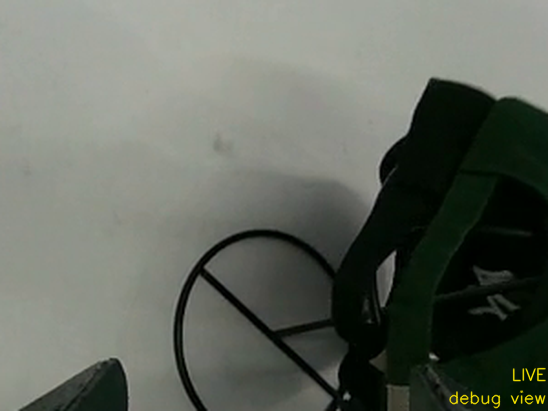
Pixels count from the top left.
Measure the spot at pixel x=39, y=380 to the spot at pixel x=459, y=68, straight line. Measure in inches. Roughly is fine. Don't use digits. Eighteen inches
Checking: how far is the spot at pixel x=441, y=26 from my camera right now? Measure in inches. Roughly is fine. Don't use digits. Twenty-five inches
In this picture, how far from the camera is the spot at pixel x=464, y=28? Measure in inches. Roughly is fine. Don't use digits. Twenty-six inches
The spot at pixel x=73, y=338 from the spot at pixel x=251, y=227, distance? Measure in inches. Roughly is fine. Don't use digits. Six inches
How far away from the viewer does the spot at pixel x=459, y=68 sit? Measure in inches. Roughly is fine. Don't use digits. Twenty-five inches
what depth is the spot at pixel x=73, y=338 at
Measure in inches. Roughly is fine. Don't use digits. Fifteen inches
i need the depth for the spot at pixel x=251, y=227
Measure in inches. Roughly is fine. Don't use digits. Nineteen inches
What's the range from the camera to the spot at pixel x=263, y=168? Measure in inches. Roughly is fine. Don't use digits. Nineteen inches
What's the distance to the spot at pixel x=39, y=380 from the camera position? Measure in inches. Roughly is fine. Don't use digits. Fifteen inches
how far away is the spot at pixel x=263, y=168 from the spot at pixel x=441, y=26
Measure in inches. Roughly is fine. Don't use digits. Ten inches
